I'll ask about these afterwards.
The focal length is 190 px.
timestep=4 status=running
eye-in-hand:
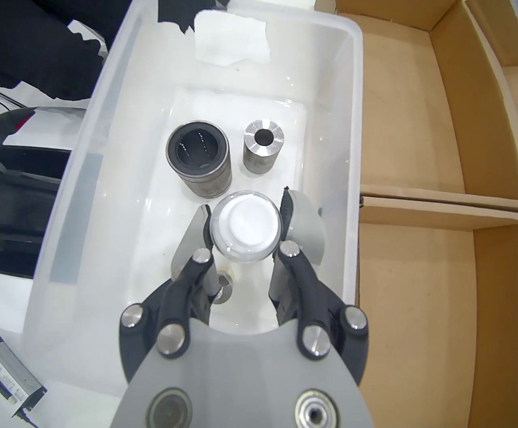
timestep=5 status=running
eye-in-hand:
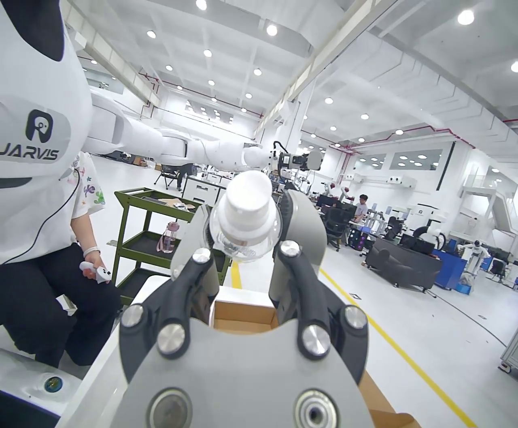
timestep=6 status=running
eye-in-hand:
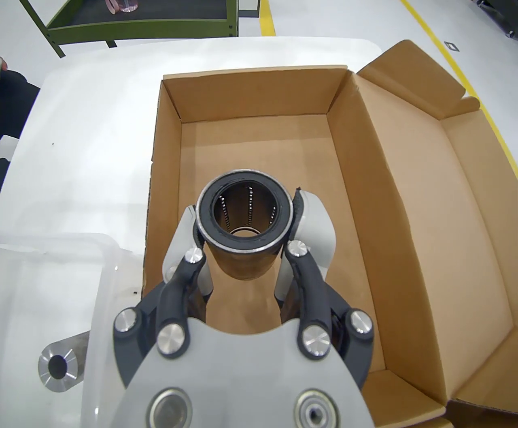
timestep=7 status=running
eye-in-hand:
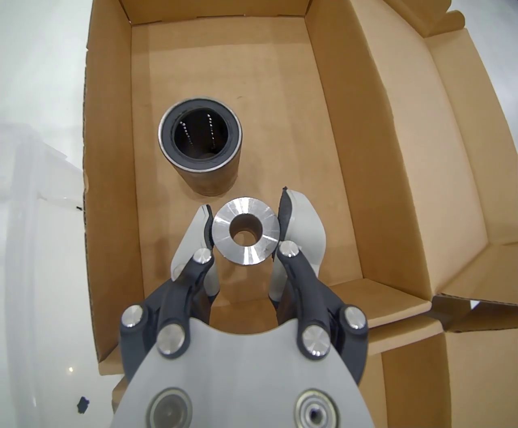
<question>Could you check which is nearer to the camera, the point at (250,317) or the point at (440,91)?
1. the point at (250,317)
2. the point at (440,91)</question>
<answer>1</answer>
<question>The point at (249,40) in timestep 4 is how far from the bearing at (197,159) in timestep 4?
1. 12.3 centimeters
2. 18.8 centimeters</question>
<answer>1</answer>
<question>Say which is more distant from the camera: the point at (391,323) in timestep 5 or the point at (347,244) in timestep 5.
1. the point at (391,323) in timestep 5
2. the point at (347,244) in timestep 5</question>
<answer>2</answer>
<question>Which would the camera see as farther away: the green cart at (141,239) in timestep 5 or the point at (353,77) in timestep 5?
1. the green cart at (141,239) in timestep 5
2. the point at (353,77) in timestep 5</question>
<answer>2</answer>
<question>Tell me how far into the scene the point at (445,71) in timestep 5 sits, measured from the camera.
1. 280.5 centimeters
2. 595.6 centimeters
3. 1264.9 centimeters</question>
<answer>1</answer>
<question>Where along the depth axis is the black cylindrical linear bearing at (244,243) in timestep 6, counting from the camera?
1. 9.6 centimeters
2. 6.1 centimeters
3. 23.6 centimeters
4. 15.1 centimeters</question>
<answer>1</answer>
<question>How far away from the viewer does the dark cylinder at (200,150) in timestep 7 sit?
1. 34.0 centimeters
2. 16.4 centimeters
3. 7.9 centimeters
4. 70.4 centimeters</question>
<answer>2</answer>
